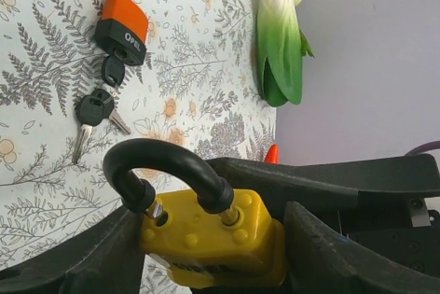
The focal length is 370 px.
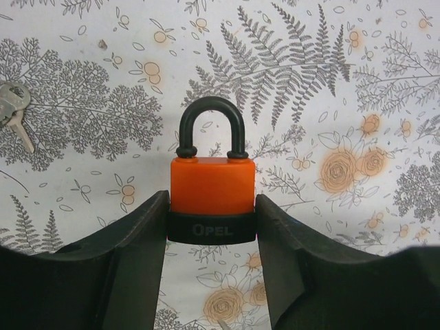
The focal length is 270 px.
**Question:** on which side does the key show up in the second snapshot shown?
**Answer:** Left

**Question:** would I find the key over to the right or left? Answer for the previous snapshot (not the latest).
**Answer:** Left

